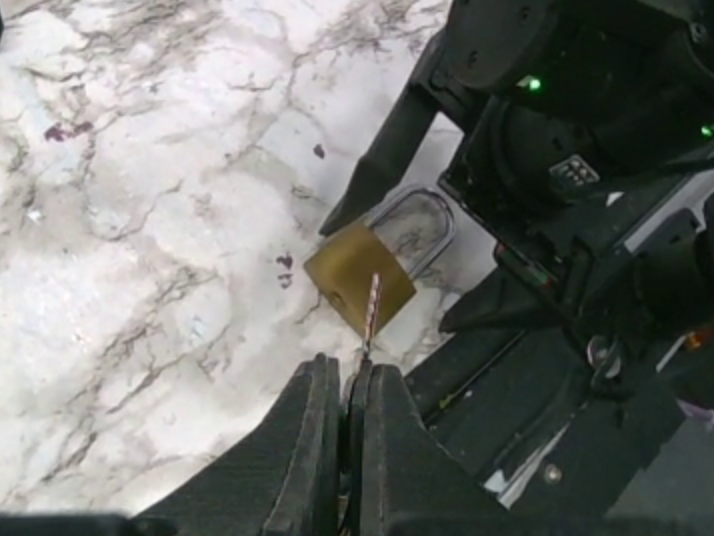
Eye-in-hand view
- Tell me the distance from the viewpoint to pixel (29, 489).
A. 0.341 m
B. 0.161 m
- A
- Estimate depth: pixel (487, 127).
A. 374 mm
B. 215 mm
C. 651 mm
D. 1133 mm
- A
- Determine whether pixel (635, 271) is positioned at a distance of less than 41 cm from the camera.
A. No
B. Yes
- A
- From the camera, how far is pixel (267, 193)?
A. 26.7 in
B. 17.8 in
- B
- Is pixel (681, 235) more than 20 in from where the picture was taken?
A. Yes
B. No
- A
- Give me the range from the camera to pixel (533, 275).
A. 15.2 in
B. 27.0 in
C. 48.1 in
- A
